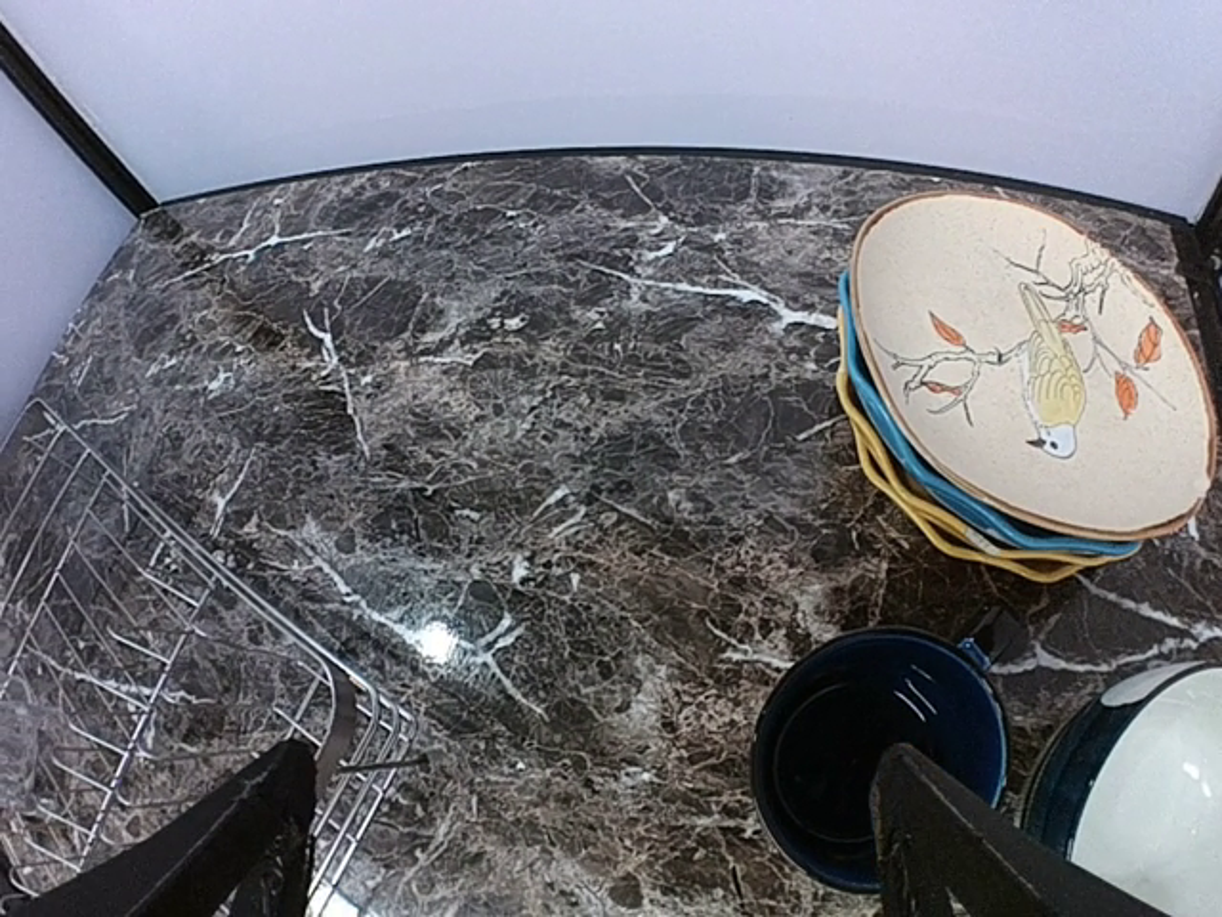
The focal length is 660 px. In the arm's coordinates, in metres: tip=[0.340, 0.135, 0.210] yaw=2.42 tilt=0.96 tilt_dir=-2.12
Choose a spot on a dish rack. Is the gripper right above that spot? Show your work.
Dish rack: pixel (149, 673)
Going straight down, the gripper lands at: (702, 783)
Error right in the image ≈ -0.366 m
Error up in the image ≈ 0.044 m
Image right, in the arm's axes = (cos(yaw), sin(yaw)) = (cos(2.42), sin(2.42)) = (-0.751, 0.661)
Image up, in the arm's axes = (-sin(yaw), cos(yaw)) = (-0.661, -0.751)
Move = error right × image right + error up × image up = -0.366 × (-0.751, 0.661) + 0.044 × (-0.661, -0.751) = (0.246, -0.275) m
New position = tip + move = (0.340, 0.135) + (0.246, -0.275) = (0.586, -0.140) m
Distance to move = √(0.246² + (-0.275)²) = 0.369 m
Lined up (within 0.02 m)? 0.369 ≥ 0.02, so no
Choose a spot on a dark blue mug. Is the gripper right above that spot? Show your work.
Dark blue mug: pixel (875, 688)
Going straight down, the gripper lands at: (702, 783)
Error right in the image ≈ 0.069 m
Error up in the image ≈ 0.029 m
Image right, in the arm's axes = (cos(yaw), sin(yaw)) = (cos(2.42), sin(2.42)) = (-0.751, 0.661)
Image up, in the arm's axes = (-sin(yaw), cos(yaw)) = (-0.661, -0.751)
Move = error right × image right + error up × image up = 0.069 × (-0.751, 0.661) + 0.029 × (-0.661, -0.751) = (-0.071, 0.024) m
New position = tip + move = (0.340, 0.135) + (-0.071, 0.024) = (0.269, 0.159) m
Distance to move = √((-0.071)² + 0.024²) = 0.075 m
Lined up (within 0.02 m)? 0.075 ≥ 0.02, so no
